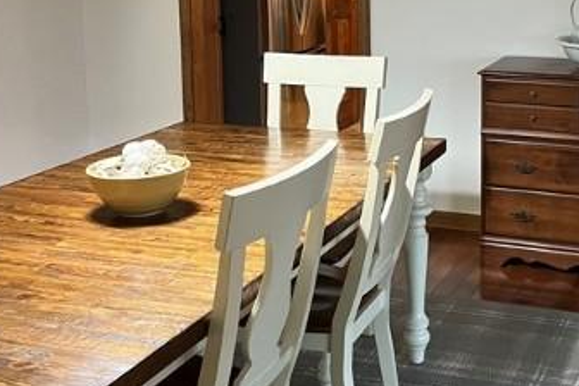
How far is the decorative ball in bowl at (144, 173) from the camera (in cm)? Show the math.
Opposite edges: (85, 169), (190, 169)
Real size ≈ 25.4 cm
Size in the image = 190 − 85 = 105 px
Focal length ≈ 970 px
Depth = focal length × real size ÷ size in the image = 970 × 25.4 ÷ 105 = 234.6 cm
